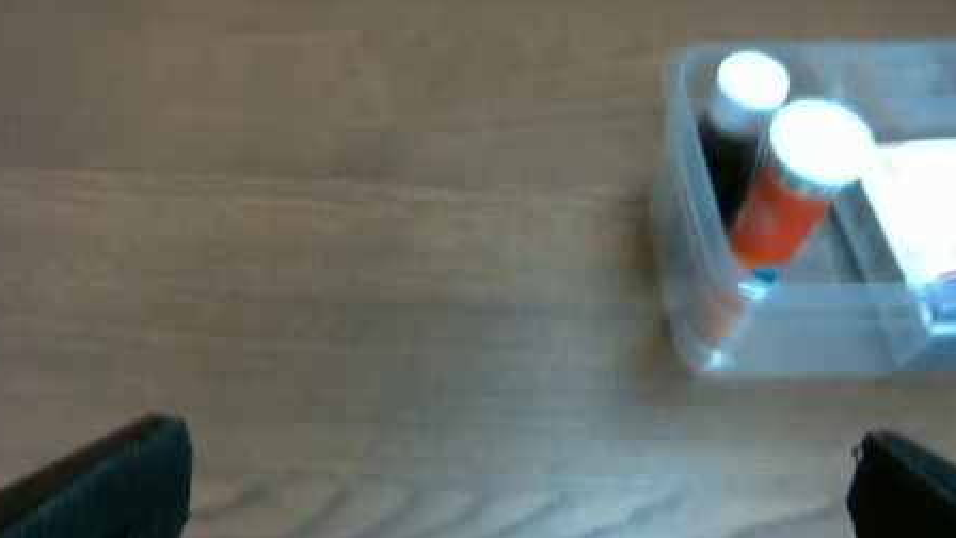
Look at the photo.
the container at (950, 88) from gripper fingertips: 335 mm
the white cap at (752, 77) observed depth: 279 mm
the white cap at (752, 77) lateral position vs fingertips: right 94 mm
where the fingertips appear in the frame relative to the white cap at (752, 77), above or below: below
